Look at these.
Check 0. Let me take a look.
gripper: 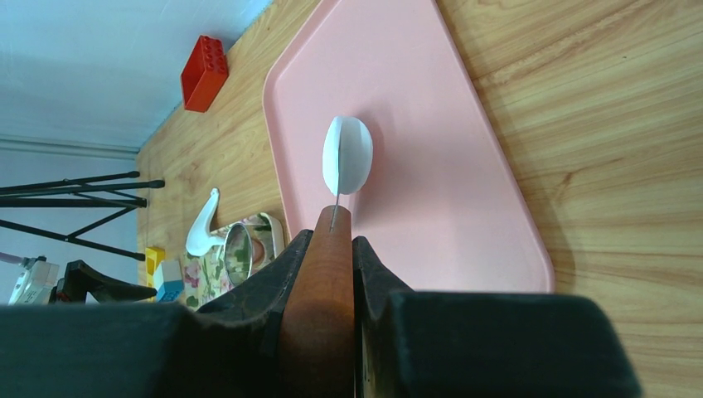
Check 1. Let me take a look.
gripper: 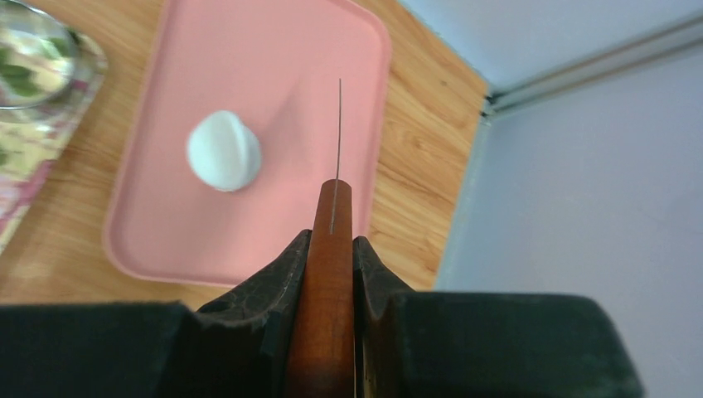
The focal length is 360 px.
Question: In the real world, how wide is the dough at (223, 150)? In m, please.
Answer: 0.064 metres

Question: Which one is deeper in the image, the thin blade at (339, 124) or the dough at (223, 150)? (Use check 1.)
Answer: The thin blade is the more distant one.

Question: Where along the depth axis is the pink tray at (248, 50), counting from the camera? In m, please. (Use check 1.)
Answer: That's 0.324 metres.

